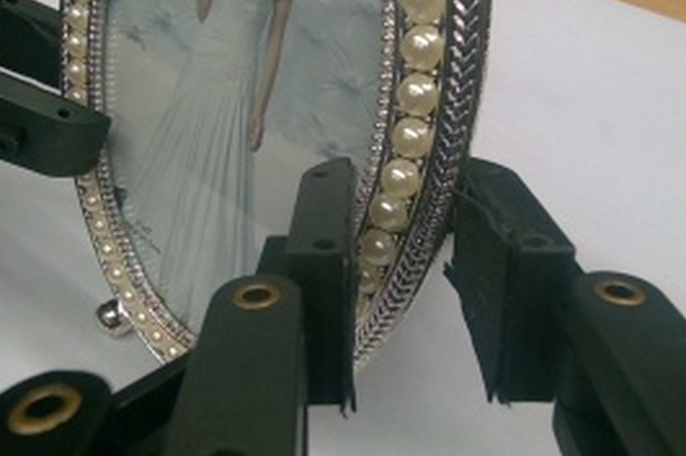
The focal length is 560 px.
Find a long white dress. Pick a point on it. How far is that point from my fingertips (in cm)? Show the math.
Where the fingertips would meet: at (401, 202), depth ≈ 11.2 cm
Long white dress: at (189, 194), depth ≈ 15.2 cm
Forward = object depth - fingertip depth = 15.2 - 11.2 = 4.0 cm
Right of the fingertips ≈ -5.4 cm
Down from the fingertips ≈ 0.0 cm
Distance = √(forward² + right² + down²) = √(4.0² + (-5.4)² + 0.0²) = 6.7 cm
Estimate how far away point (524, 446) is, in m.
0.167
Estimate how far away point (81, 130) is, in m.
0.145
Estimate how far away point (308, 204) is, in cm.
8.5
